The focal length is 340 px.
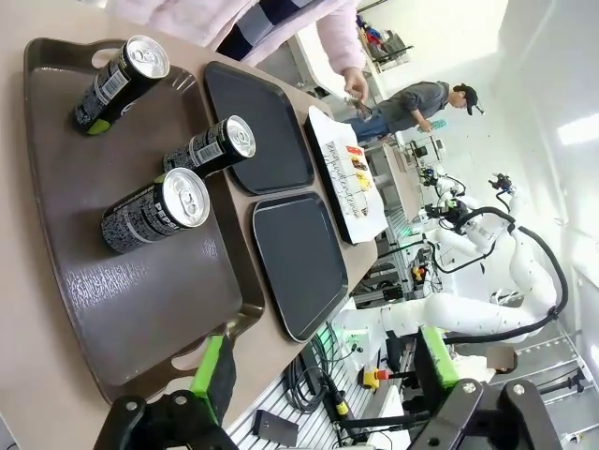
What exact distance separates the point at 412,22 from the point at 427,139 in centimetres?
184.0

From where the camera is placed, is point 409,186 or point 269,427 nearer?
point 269,427

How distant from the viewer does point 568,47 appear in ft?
7.31

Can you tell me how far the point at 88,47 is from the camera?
289 millimetres

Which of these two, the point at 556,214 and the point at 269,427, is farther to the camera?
the point at 556,214

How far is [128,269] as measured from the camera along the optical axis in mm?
322

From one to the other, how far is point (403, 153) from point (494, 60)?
2.27 metres

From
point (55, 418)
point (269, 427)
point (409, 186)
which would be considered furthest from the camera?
point (409, 186)

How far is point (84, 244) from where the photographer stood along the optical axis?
0.921ft

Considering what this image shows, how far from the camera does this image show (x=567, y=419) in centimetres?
216.3

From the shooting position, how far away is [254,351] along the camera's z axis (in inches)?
18.80

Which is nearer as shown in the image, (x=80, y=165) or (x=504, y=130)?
(x=80, y=165)

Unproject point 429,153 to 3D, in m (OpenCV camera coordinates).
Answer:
(1.408, -1.016, 3.612)

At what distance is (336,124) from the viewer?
0.93 metres

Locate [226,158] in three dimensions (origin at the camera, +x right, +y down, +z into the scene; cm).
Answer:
(-8.9, -9.3, 36.5)

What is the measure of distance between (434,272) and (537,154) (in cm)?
230.9

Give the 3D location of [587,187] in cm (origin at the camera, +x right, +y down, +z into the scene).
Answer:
(302.8, -58.2, 271.3)

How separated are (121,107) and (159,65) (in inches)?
2.33

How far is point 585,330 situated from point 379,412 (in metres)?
3.70

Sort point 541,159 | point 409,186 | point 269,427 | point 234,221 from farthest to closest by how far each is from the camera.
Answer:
point 541,159 → point 409,186 → point 269,427 → point 234,221

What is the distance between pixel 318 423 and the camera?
0.86 m

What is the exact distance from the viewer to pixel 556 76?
2.64 m

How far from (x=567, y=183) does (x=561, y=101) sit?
0.95m
